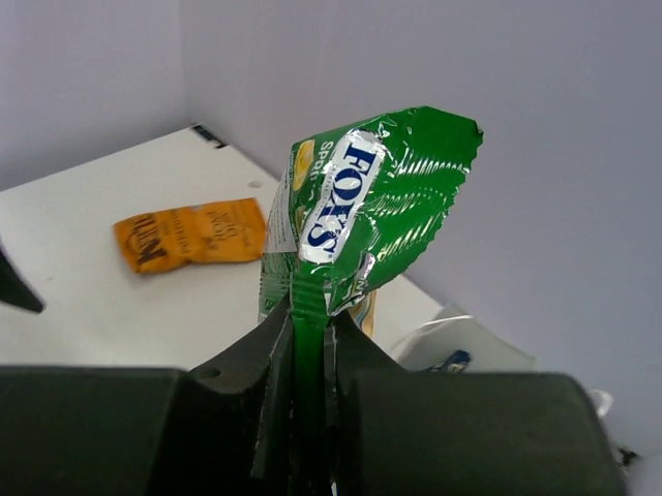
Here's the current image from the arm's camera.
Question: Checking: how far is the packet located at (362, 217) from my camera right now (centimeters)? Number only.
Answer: 11.8

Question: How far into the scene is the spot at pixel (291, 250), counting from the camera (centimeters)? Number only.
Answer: 13.4

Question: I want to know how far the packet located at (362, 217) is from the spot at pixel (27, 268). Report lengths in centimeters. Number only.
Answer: 76.3

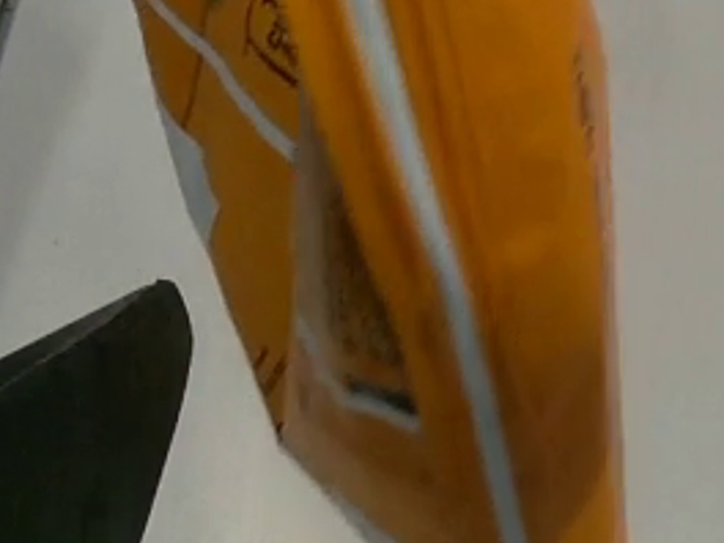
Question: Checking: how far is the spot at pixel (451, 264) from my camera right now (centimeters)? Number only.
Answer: 13.9

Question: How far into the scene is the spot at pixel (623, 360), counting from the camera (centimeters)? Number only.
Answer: 47.2

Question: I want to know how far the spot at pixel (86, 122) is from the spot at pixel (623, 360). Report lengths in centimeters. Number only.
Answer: 24.7

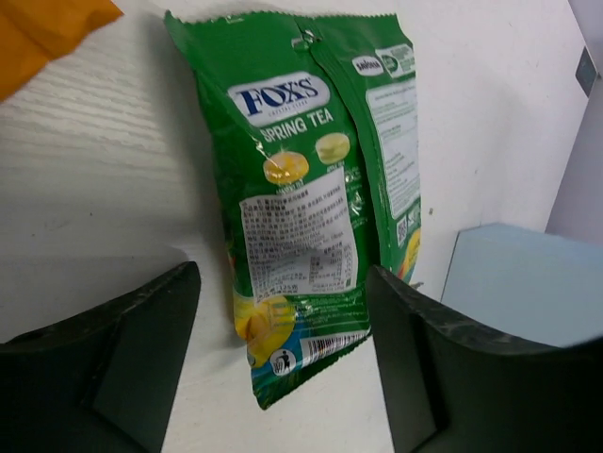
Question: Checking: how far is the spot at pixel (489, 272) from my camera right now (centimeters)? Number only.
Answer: 30.7

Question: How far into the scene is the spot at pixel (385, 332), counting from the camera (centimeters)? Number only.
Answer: 11.2

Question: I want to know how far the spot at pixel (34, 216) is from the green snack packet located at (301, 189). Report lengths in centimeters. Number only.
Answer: 8.5

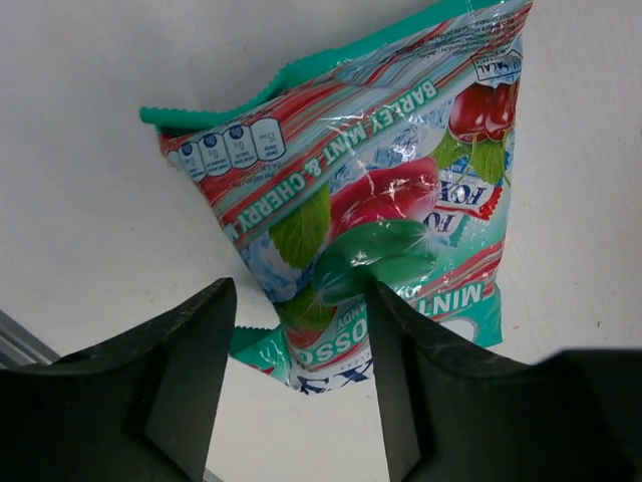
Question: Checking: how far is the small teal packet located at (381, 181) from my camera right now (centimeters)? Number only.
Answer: 13.0

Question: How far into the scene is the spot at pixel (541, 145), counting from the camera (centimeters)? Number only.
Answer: 16.1

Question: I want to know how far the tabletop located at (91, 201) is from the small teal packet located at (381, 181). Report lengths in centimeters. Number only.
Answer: 13.2

